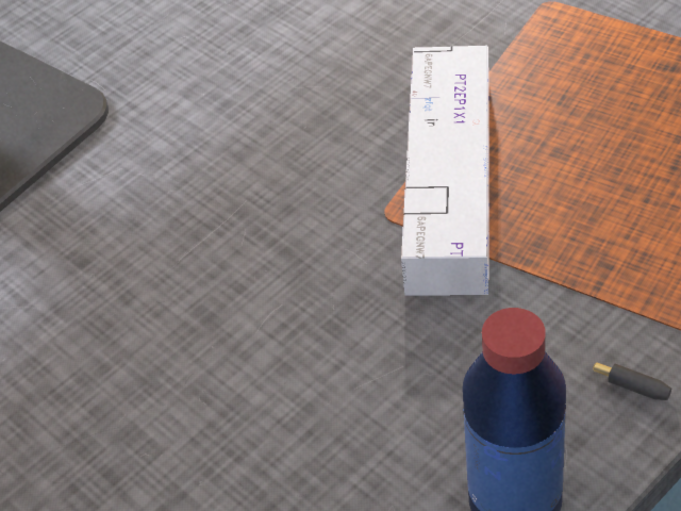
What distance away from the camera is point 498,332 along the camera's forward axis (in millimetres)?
672

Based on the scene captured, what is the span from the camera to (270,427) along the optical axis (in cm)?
82.8

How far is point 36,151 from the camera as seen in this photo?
99.0cm

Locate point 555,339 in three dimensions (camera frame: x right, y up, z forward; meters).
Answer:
(0.129, -0.050, 0.850)

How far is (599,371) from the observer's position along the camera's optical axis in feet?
2.70

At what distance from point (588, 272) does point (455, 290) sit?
8.4 centimetres

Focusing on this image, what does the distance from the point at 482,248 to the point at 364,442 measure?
138 mm

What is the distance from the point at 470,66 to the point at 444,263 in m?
0.17

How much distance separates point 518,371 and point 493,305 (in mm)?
205

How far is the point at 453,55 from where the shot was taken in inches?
38.24

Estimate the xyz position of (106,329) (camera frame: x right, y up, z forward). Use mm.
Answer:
(-147, -47, 889)

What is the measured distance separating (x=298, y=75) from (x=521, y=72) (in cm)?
16.1

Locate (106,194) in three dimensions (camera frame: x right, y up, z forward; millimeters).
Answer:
(-160, 42, 969)

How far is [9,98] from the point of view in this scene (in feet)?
3.38

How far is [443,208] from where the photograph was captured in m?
0.88

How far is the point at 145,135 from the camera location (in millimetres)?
1005

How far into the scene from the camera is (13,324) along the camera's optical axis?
0.90m
